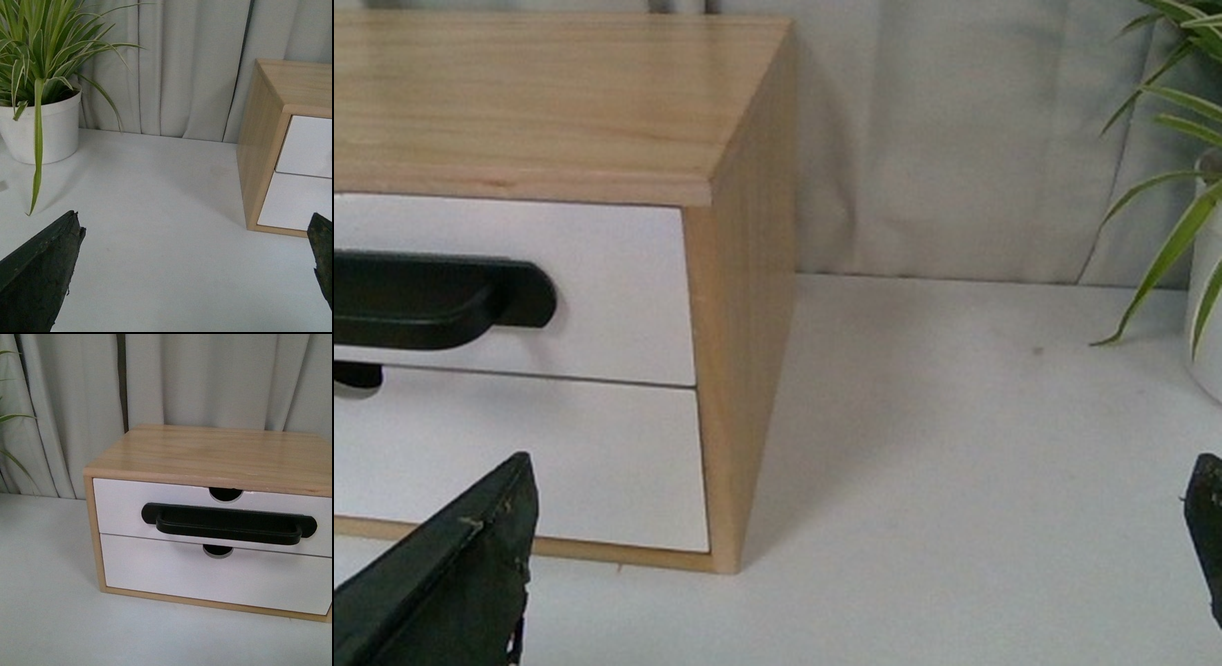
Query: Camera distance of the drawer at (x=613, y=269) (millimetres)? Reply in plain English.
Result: The drawer at (x=613, y=269) sits 293 mm from the camera.
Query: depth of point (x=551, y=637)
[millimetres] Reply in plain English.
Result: In camera coordinates, point (x=551, y=637) has a depth of 364 mm.
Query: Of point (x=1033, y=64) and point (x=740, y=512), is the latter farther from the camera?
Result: No.
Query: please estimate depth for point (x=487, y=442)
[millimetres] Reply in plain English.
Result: The camera sees point (x=487, y=442) at a depth of 357 mm.
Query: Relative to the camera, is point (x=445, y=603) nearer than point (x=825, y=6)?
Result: Yes.
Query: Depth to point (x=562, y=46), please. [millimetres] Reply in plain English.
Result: The camera sees point (x=562, y=46) at a depth of 432 mm.
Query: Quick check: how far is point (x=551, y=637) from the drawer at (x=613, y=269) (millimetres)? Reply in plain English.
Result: The 3D distance between point (x=551, y=637) and the drawer at (x=613, y=269) comes to 181 mm.
